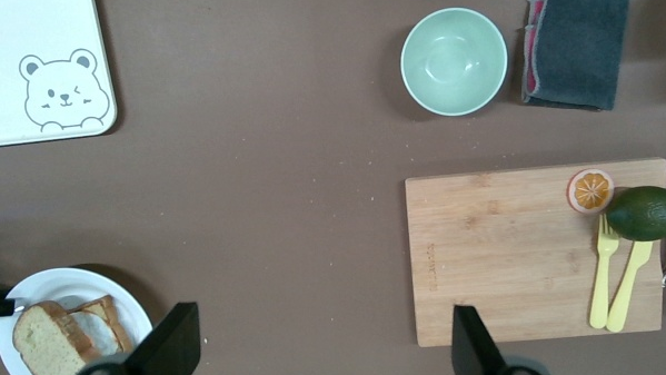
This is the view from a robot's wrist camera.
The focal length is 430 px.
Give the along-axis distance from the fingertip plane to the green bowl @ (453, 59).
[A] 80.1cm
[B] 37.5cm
[B]
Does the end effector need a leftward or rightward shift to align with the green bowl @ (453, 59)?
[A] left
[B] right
[B]
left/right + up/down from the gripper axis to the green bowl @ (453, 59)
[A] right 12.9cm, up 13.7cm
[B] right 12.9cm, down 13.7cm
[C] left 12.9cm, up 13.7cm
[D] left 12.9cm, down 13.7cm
[A]
